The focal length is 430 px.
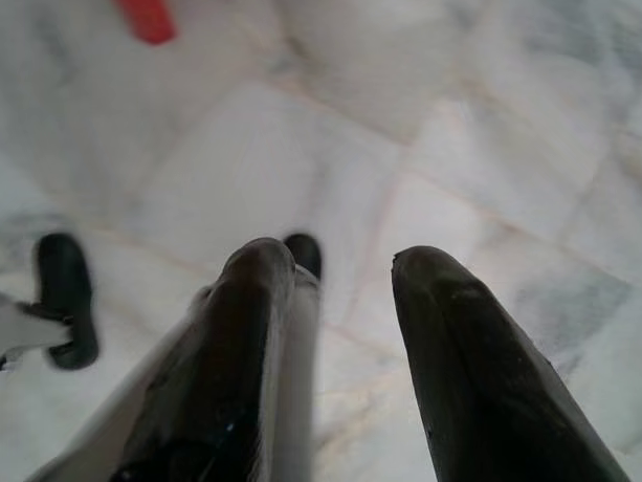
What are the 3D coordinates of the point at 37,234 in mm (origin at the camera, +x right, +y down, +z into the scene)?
(-407, -10, 612)

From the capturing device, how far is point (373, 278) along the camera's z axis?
62.7 centimetres

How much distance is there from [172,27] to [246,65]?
10.7 cm

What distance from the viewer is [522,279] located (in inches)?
25.29

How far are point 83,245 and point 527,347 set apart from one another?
667 mm

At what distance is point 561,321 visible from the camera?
65.2 centimetres

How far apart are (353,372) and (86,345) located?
0.387 m

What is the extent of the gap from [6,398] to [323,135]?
23.75 inches

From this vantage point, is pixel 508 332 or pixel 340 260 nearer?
pixel 508 332

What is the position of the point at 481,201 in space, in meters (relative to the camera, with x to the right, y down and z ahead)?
(0.237, -0.059, 0.627)

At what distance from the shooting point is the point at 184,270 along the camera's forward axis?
0.622 m

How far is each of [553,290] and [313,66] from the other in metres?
0.490

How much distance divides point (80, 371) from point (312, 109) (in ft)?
1.687

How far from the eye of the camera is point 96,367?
0.635m

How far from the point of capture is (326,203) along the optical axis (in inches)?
24.22

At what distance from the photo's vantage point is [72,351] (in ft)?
1.971

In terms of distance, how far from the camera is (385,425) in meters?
0.653

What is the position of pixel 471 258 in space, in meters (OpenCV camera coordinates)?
(0.224, 0.025, 0.634)

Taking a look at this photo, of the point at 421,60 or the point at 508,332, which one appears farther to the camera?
the point at 421,60

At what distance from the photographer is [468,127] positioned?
0.617m
